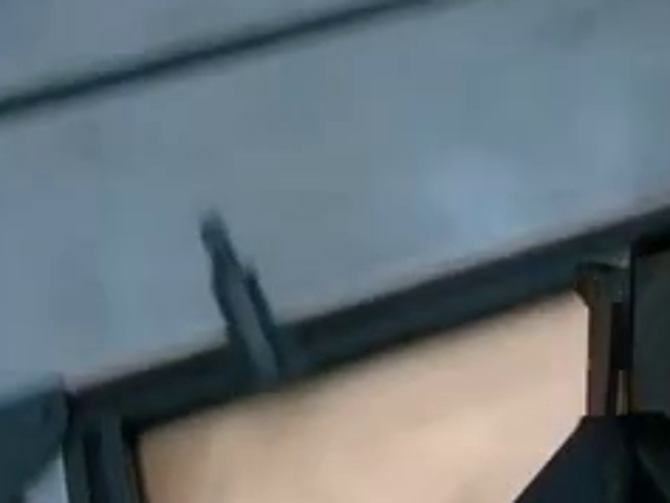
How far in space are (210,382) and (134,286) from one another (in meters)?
1.032

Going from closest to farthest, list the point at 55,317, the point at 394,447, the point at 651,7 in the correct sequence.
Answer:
the point at 394,447 < the point at 55,317 < the point at 651,7

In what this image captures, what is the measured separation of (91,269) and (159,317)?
0.145m

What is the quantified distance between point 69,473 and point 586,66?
4.421 ft

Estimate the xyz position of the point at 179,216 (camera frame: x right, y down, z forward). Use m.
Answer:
(-0.220, -0.050, 1.424)

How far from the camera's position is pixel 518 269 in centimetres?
35.4

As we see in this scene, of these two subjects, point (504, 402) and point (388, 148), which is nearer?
point (504, 402)

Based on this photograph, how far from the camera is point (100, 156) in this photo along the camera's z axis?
1.526 m

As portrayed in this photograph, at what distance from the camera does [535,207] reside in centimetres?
132.6

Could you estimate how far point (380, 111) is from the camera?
1507mm

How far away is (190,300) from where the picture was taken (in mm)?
1316

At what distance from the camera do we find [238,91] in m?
1.581

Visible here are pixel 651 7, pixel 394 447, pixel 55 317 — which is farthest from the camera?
pixel 651 7

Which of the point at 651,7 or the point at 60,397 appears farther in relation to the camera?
the point at 651,7

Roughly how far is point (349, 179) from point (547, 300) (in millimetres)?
1082

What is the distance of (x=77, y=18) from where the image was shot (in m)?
1.753

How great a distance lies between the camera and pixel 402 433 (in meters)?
0.318

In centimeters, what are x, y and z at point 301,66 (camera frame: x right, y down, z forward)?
(-4.9, -31.1, 160.2)

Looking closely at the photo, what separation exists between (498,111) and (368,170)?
9.33 inches

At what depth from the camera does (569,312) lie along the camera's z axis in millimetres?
341

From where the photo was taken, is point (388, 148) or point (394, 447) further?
point (388, 148)

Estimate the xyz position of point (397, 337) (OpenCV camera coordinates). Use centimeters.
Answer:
(2.4, 3.2, 34.5)
